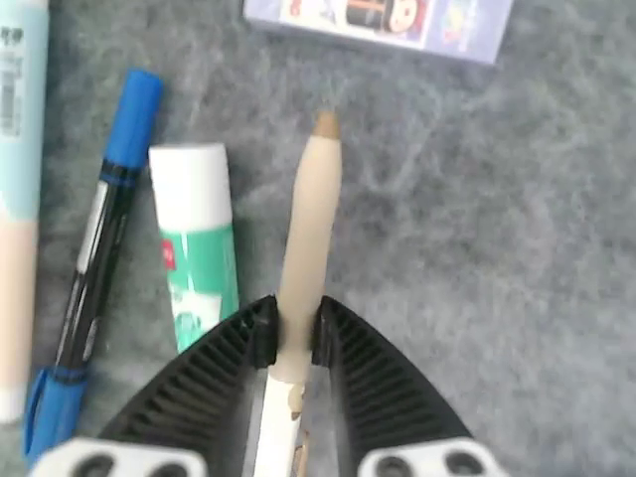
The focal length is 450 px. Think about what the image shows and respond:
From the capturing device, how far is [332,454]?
156 mm

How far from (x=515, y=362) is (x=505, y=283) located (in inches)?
1.06

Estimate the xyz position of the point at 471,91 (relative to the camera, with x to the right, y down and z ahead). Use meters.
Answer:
(0.040, -0.041, 0.126)

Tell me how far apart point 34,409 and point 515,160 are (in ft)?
0.568

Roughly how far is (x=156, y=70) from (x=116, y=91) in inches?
0.53

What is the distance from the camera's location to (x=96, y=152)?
5.33 inches

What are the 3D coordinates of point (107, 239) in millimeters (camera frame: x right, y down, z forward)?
(-66, 0, 134)

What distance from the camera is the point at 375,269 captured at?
0.457ft

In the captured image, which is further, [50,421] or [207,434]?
[50,421]

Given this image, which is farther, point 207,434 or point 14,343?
point 14,343

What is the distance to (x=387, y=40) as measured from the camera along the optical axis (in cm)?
11.8

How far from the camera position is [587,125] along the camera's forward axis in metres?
0.125

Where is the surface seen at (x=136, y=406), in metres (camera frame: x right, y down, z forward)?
(-0.037, 0.032, 0.087)

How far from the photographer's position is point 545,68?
0.123 meters

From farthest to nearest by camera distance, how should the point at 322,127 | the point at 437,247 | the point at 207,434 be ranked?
the point at 437,247 → the point at 322,127 → the point at 207,434

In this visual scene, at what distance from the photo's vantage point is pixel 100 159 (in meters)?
0.136

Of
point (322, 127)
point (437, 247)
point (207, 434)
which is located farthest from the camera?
point (437, 247)

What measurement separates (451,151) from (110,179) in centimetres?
9.8

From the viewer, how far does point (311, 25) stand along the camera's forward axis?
120 mm

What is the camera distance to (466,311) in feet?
0.462

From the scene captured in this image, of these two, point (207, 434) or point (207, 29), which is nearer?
point (207, 434)

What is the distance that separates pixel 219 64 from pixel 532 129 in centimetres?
9.1

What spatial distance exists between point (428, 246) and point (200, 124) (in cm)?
7.8
